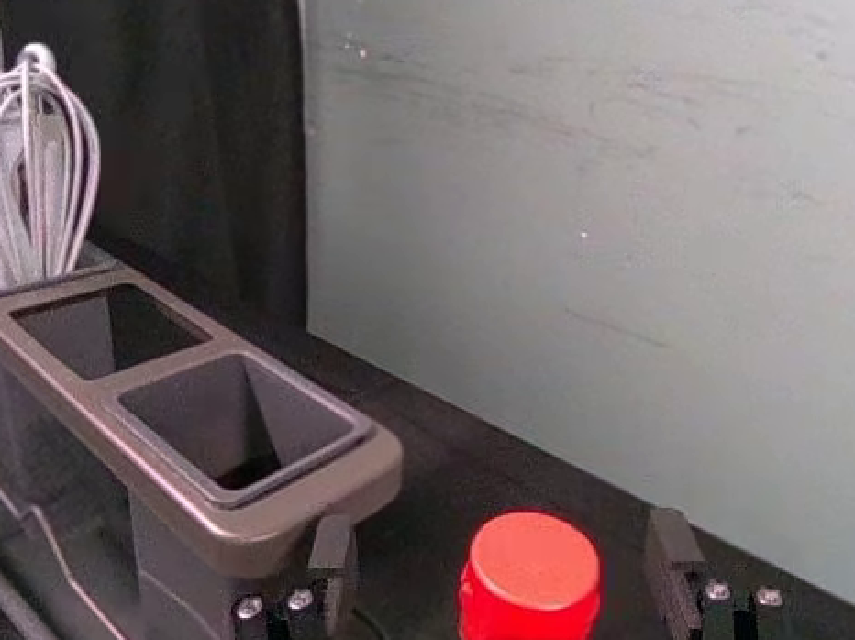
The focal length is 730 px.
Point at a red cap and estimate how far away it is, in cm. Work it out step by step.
Position in the image: (531, 587)
Edges: (459, 597), (600, 597)
Size in the image = 600 − 459 = 141 px
True size ≈ 3.0 cm
Depth = focal length × true size / size in the image = 730 × 3.0 / 141 = 15.5 cm
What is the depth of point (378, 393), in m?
0.517
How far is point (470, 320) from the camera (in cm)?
87.6
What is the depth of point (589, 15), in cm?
68.6
